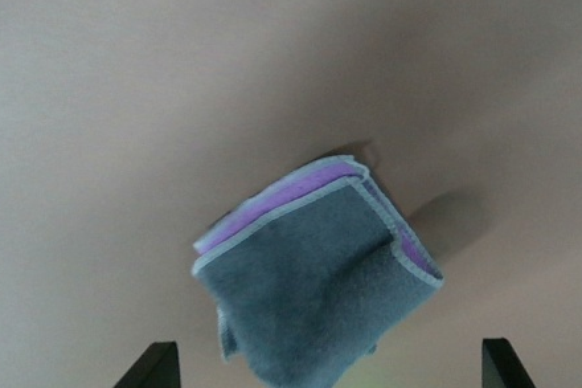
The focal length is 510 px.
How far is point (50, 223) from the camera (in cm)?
31.5
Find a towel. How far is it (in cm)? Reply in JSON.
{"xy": [315, 268], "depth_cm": 30.8}
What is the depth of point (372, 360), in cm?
38.5
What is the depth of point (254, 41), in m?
0.25
